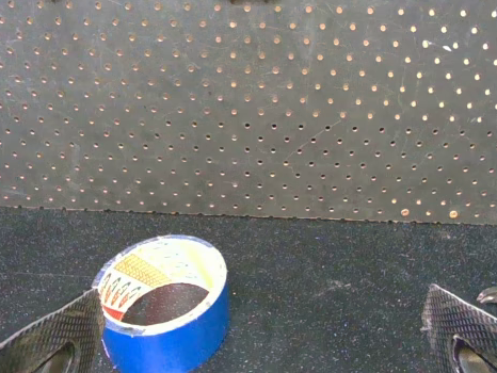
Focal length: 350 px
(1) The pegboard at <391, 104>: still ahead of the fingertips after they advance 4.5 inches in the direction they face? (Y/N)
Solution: Y
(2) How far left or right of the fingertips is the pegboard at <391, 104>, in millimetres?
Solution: 112 millimetres to the right
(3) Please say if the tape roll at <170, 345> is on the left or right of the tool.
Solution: left
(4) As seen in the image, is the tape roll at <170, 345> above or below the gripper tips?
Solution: below
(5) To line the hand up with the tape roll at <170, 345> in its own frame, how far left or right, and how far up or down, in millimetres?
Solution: 59 millimetres to the left, 114 millimetres down
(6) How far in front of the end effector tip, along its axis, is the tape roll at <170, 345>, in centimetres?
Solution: around 7 centimetres
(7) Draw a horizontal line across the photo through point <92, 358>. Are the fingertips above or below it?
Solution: above
